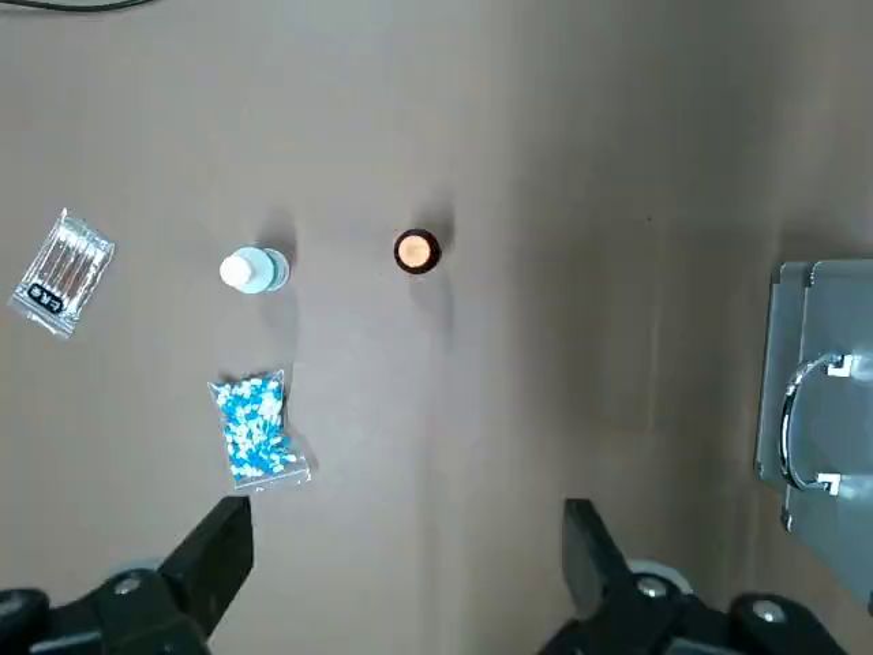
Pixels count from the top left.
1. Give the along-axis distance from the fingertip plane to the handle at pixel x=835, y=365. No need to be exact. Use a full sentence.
To be level with the handle at pixel x=835, y=365, the gripper must still advance 0.26 metres.
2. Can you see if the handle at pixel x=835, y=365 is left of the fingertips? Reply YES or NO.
NO
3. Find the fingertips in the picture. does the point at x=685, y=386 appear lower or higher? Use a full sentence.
In the picture, the point at x=685, y=386 appears higher than the fingertips.
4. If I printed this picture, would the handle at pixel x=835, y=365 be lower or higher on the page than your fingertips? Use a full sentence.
In the picture, the handle at pixel x=835, y=365 appears higher than the fingertips.
